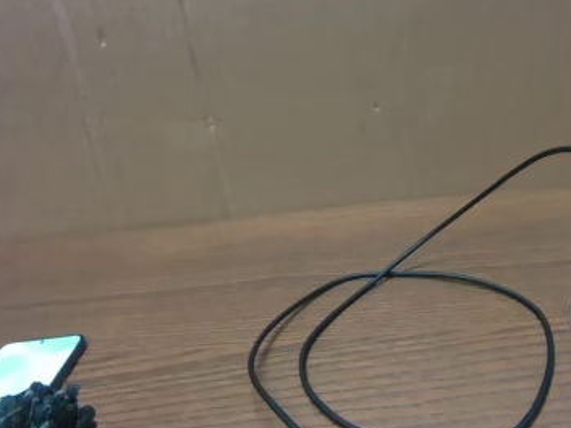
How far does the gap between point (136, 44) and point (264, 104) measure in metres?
0.154

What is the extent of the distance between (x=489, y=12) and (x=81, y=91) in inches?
18.19

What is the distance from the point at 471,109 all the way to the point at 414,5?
0.422 feet

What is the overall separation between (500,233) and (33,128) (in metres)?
0.552

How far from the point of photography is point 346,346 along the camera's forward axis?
40.1 cm

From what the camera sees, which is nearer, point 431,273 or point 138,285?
point 431,273

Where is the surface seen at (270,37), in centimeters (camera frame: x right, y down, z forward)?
(-1.4, -19.1, 57.5)

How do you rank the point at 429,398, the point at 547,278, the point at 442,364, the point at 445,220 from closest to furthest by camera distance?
the point at 429,398, the point at 442,364, the point at 547,278, the point at 445,220

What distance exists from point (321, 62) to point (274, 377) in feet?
1.144

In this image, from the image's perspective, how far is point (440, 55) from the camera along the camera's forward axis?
1.825 ft

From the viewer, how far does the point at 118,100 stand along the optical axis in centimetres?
63.1

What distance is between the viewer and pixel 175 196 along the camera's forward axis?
0.671m

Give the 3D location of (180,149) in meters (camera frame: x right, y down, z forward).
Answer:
(-0.124, -0.077, 0.645)

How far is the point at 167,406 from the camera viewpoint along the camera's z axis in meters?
0.378

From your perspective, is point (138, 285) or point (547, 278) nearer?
point (547, 278)

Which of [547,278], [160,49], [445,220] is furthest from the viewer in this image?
[160,49]

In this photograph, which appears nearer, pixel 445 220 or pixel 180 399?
pixel 180 399

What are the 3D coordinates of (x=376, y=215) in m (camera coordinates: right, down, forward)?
(0.105, 0.002, 0.599)

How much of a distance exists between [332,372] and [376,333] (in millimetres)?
52

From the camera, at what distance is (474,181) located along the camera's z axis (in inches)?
23.95

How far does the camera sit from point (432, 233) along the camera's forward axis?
51.2 centimetres

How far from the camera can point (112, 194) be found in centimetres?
68.2

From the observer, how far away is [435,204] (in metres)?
0.599
